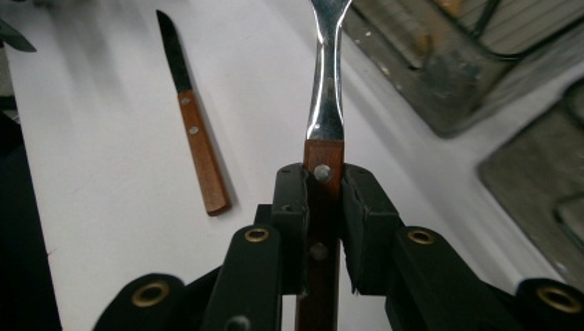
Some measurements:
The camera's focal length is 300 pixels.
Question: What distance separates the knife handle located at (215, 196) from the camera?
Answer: ~18.8 cm.

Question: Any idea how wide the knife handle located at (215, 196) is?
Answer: ~1.5 cm.

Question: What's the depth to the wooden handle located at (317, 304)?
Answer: ~9.1 cm.

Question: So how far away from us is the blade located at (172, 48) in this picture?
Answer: ~24.7 cm.

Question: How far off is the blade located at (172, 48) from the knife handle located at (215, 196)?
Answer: ~13.9 cm.

